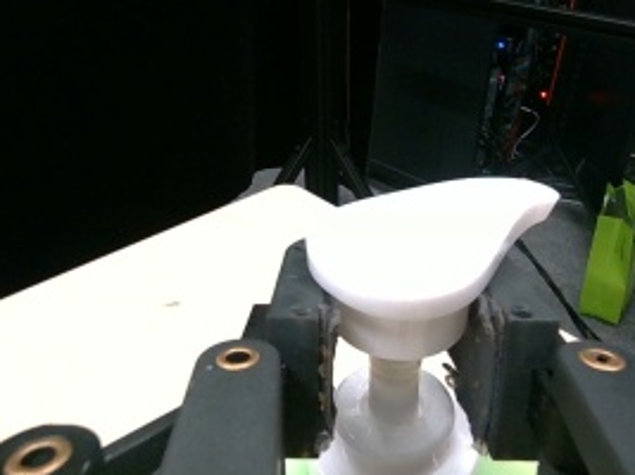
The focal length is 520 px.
1. Quick one: the point at x=248, y=131 nearer the lens than the point at x=533, y=302? True or false?
false
2. From where this photo was taken, how far away is the point at x=562, y=352 (m)?
0.07 meters
3. What's the distance to the point at x=602, y=134 from the camera position (m)?
1.45 meters
4. What is the distance between the point at x=602, y=134 and the point at x=610, y=267, measured point to point (m)?
0.45 meters
5. What depth does the camera see the point at x=108, y=200 at (m)?
1.30 meters
6. So which is further, the point at x=610, y=267 or the point at x=219, y=127?
the point at x=219, y=127
